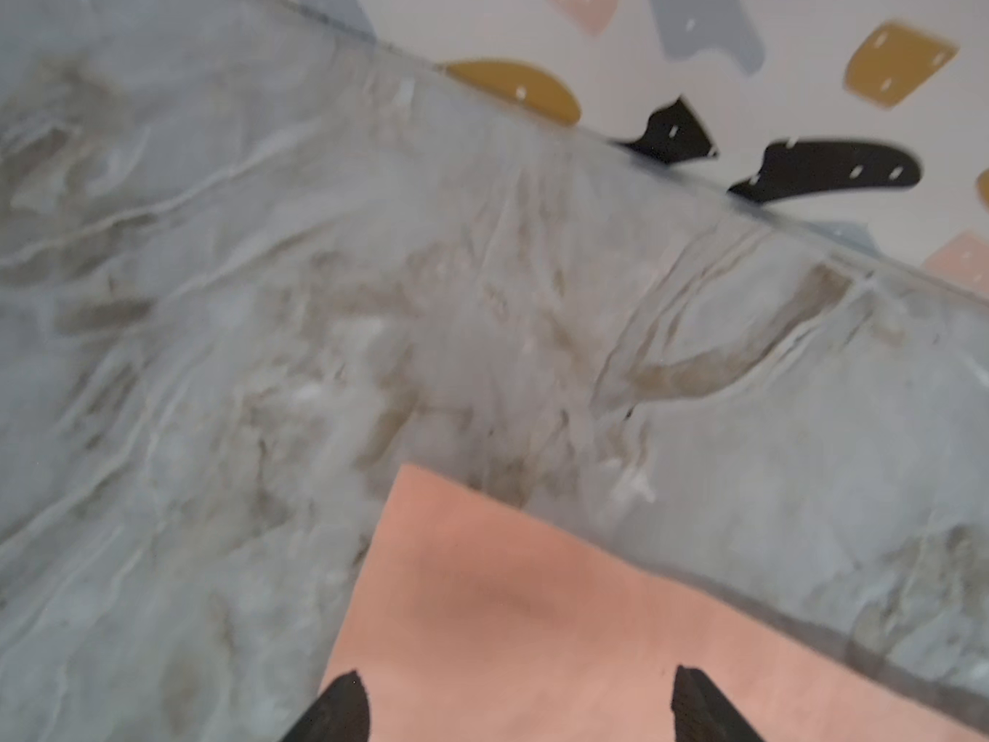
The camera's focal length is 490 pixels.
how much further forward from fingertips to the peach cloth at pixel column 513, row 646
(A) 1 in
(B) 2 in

A

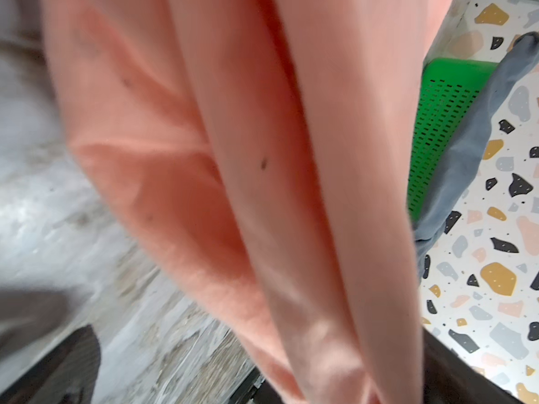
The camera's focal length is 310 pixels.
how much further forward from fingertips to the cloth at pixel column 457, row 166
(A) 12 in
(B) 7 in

A

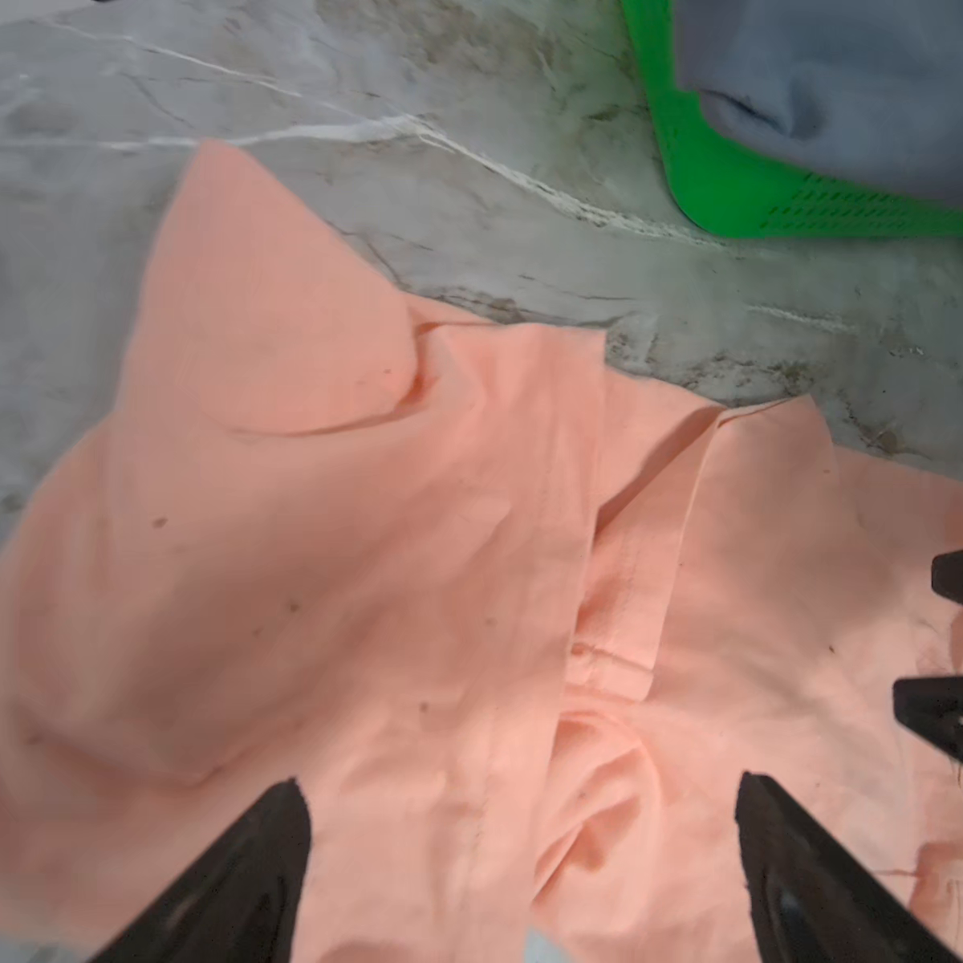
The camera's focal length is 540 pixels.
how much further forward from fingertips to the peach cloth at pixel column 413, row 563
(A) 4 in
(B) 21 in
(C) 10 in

A

